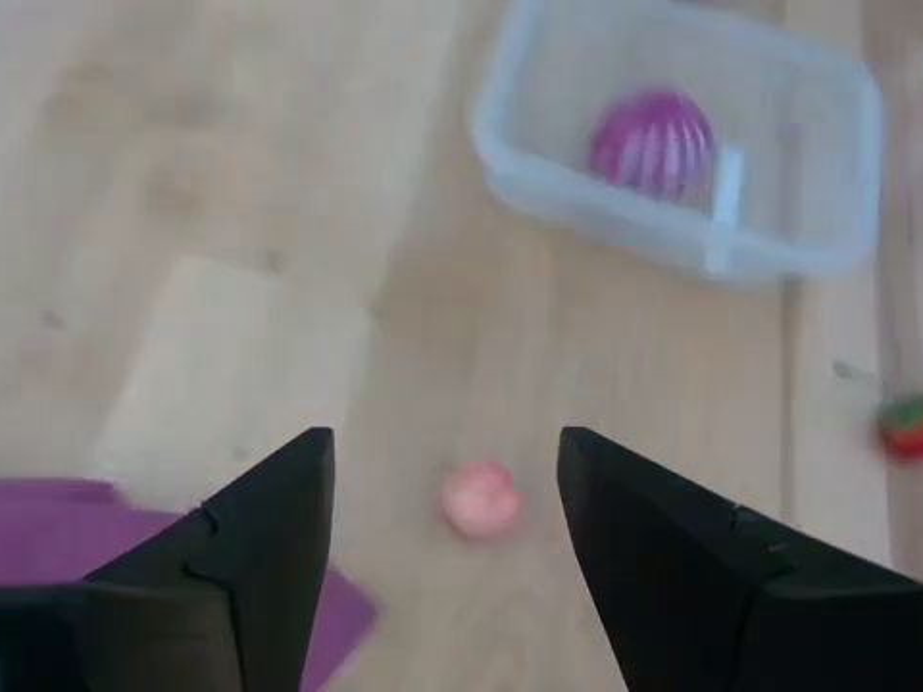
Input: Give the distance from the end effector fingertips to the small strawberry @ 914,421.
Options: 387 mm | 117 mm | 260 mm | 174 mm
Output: 260 mm
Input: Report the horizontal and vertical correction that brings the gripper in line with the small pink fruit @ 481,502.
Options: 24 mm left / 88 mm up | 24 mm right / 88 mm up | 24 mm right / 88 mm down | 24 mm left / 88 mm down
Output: 24 mm right / 88 mm down
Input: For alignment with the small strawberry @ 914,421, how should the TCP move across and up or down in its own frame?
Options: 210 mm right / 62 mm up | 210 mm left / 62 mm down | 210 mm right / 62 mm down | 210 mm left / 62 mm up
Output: 210 mm right / 62 mm down
